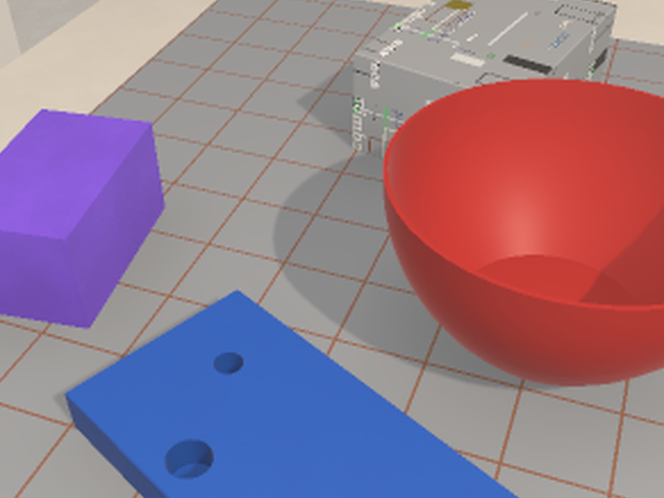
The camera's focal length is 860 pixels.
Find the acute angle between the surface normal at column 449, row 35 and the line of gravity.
0°

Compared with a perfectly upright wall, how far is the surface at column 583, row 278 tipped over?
89°

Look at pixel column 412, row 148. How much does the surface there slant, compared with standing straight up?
7°

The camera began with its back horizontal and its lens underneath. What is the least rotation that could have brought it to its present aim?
51°

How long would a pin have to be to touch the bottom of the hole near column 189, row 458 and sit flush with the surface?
13 millimetres

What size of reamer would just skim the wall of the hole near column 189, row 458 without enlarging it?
16 millimetres

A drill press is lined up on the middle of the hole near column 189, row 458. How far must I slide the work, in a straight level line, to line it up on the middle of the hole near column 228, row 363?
45 millimetres

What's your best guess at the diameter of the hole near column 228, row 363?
11 millimetres

